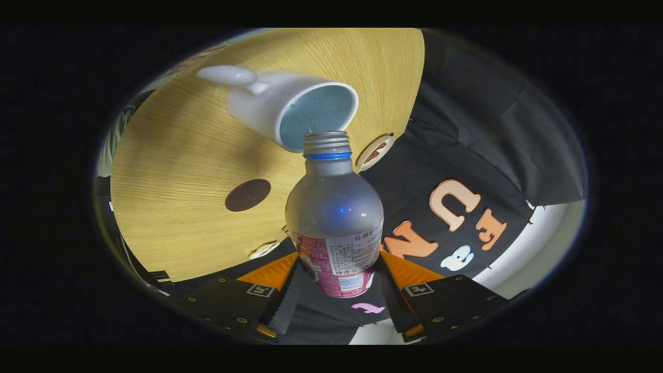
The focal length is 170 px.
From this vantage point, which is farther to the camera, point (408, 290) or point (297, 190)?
point (297, 190)

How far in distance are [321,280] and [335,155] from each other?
4.43 inches

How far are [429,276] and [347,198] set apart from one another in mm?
85

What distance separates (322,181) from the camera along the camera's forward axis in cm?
9.7

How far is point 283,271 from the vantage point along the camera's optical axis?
0.10 metres

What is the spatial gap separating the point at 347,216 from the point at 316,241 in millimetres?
26

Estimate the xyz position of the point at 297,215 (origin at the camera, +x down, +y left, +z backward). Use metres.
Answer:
(0.018, 0.023, -0.098)

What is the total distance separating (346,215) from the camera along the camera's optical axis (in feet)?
0.30

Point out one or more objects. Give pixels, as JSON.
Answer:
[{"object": "black booth cloth", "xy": [466, 155]}, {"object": "pale floor strip", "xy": [538, 243]}, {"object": "wooden table", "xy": [171, 171]}, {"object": "clear plastic bottle", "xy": [334, 212]}, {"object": "small round wooden disc", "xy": [375, 152]}, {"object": "white mug", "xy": [295, 109]}]

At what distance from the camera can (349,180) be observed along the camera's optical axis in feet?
0.33

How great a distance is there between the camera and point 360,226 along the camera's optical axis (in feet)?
0.31

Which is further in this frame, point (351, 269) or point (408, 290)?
point (351, 269)

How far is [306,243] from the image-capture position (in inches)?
3.97

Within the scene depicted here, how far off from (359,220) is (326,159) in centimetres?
4.4

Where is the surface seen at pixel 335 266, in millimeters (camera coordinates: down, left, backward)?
(61, 1, -105)

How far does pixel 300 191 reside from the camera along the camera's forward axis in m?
0.10

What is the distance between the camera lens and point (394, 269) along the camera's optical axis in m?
0.10

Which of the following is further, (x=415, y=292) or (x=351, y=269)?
(x=351, y=269)
